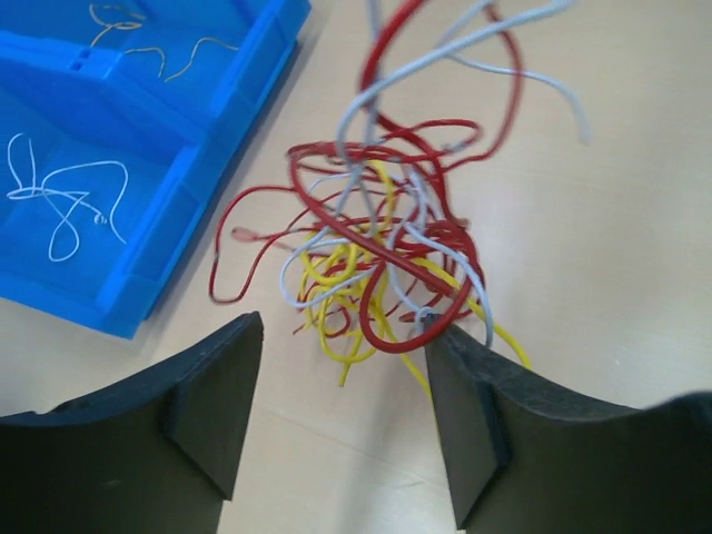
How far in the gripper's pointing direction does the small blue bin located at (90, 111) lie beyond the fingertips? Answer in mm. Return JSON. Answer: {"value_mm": 221}
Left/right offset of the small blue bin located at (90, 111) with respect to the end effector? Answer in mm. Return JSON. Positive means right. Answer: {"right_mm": -197}
